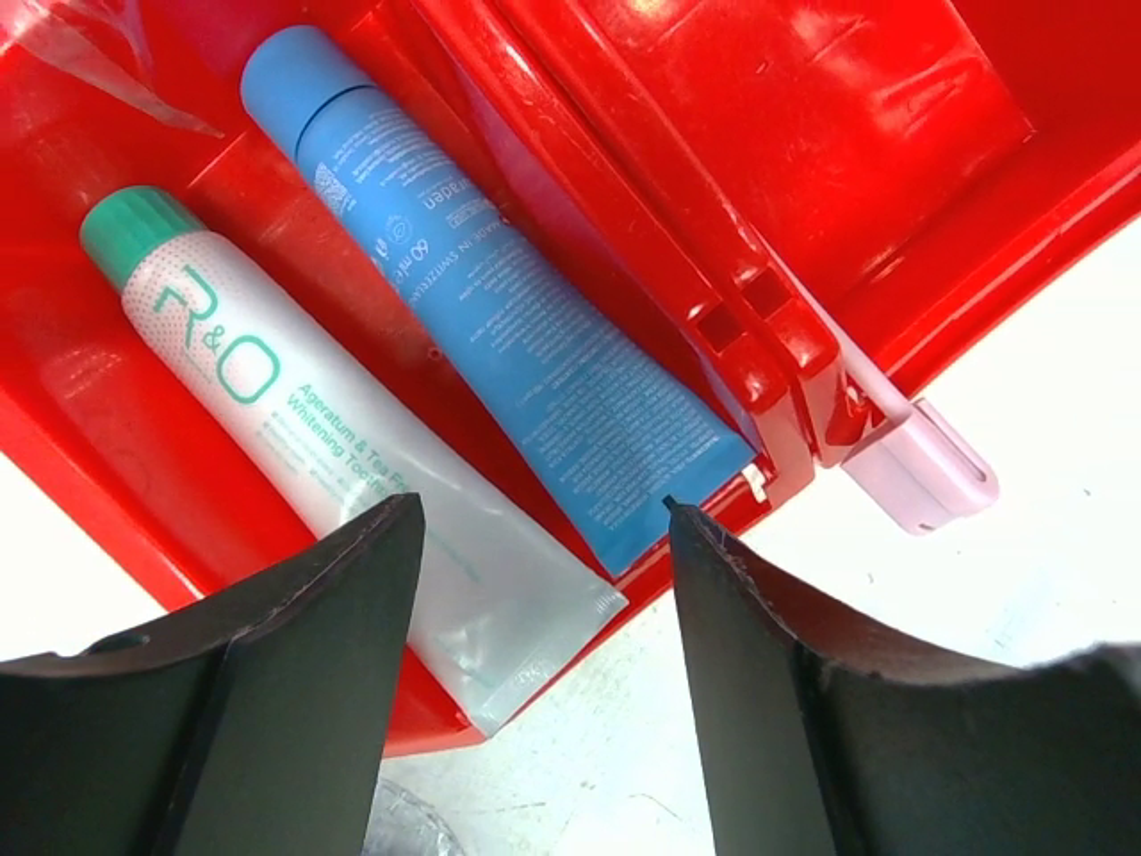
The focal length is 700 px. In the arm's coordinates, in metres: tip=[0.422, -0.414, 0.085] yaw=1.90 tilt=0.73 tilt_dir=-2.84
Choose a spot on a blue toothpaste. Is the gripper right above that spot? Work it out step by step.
Blue toothpaste: at (615, 437)
Where the gripper would land: (545, 494)
Gap right in the image ≈ 0.017 m
Gap up in the image ≈ 0.014 m
Image right, in the arm's axes = (cos(yaw), sin(yaw)) = (cos(1.90), sin(1.90)) = (-0.323, 0.946)
Image up, in the arm's axes = (-sin(yaw), cos(yaw)) = (-0.946, -0.323)
Move = gap right × image right + gap up × image up = 0.017 × (-0.323, 0.946) + 0.014 × (-0.946, -0.323) = (-0.019, 0.012) m
New position = tip + move = (0.422, -0.414) + (-0.019, 0.012) = (0.403, -0.402) m
Distance to move = √((-0.019)² + 0.012²) = 0.022 m
Lined up (within 0.02 m)? 0.022 ≥ 0.02, so no
